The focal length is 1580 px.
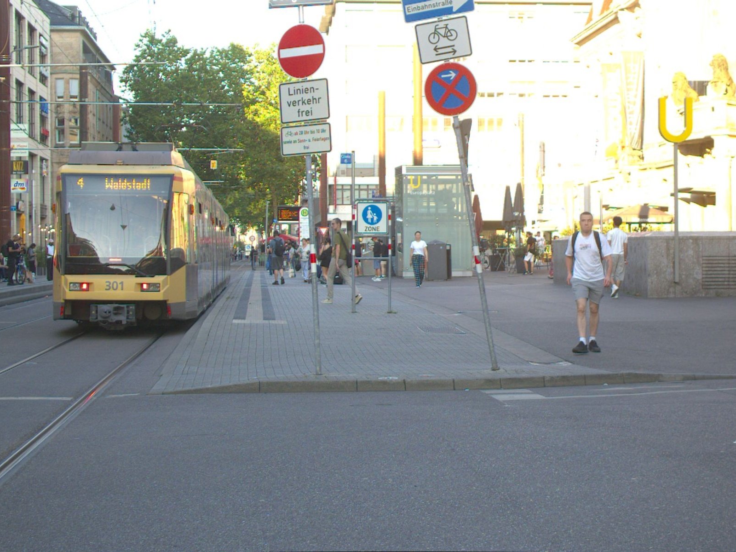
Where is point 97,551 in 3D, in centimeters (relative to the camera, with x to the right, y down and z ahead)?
(-136, 137, 792)

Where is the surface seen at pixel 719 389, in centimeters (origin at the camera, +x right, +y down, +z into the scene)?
(368, 118, 1645)

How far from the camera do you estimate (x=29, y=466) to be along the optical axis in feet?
36.5

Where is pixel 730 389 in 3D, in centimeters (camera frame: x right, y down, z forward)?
(379, 118, 1644)

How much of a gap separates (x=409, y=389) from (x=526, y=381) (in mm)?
1255

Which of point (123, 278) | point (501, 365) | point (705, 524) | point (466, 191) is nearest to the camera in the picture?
point (705, 524)

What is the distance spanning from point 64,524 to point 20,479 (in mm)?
1908

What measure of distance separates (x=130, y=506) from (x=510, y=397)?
6.84 metres

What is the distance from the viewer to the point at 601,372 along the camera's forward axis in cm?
1759

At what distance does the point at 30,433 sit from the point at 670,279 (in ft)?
79.6

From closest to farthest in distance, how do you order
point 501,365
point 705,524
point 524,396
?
point 705,524
point 524,396
point 501,365

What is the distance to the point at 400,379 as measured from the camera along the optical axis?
16.6 meters

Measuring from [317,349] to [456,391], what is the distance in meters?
5.18

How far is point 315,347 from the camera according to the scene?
844 inches

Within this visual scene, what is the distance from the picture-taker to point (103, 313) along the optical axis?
27.7 meters

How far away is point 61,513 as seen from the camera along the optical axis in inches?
359

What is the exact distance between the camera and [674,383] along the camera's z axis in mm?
17248

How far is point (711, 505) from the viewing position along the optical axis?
916 centimetres

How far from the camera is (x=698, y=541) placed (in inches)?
323

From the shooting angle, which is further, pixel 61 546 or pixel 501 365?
pixel 501 365

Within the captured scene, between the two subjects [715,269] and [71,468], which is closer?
[71,468]

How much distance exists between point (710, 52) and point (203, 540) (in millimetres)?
70495
